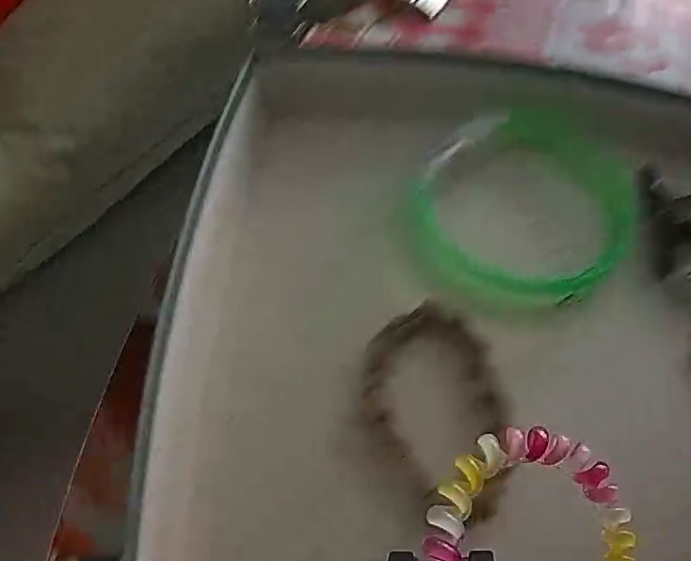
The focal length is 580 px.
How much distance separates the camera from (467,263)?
0.184 m

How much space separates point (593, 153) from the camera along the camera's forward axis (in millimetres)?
204

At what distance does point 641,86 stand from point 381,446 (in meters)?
0.164

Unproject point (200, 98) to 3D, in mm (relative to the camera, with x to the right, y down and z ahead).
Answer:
(-130, -165, 490)

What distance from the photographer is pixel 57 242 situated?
450 millimetres

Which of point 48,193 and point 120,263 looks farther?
point 120,263

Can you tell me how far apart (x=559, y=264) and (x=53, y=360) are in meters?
0.490

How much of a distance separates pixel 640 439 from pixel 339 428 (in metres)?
0.096

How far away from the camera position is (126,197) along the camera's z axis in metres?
0.496

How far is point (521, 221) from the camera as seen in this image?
0.199 metres

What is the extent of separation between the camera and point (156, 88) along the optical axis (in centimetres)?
45.7

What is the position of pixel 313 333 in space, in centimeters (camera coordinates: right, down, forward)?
(-1.0, 1.7, 18.7)

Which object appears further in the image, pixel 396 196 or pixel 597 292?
pixel 396 196

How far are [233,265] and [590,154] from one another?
0.136 metres

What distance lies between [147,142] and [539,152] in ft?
1.195

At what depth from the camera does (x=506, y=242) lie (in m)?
0.196

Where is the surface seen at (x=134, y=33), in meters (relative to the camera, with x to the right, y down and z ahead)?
(-0.186, -0.221, 0.452)

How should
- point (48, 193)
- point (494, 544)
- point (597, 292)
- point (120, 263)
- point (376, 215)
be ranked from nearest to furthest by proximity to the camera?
point (494, 544), point (597, 292), point (376, 215), point (48, 193), point (120, 263)

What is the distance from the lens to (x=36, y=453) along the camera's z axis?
761 mm

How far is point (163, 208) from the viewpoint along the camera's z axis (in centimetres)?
54.0

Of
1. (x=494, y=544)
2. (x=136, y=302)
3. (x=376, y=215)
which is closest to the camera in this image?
(x=494, y=544)

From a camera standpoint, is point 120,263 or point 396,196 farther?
point 120,263

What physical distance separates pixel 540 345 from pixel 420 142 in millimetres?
90
